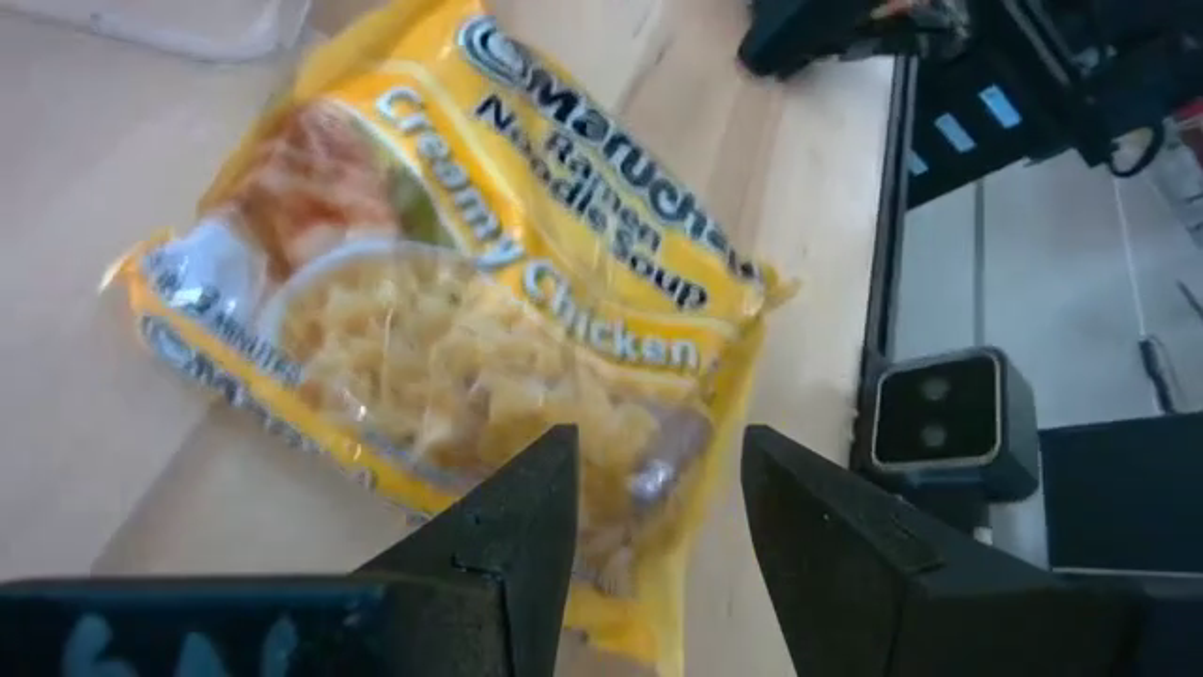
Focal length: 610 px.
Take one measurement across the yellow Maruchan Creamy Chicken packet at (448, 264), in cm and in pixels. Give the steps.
True span ≈ 12.2 cm
Edges: (249, 133), (726, 448)
Apparent span = √((726 − 249)² + (448 − 133)²) = 572 px
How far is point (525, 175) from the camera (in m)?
0.130
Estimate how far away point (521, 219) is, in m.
0.124
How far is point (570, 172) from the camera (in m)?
0.140
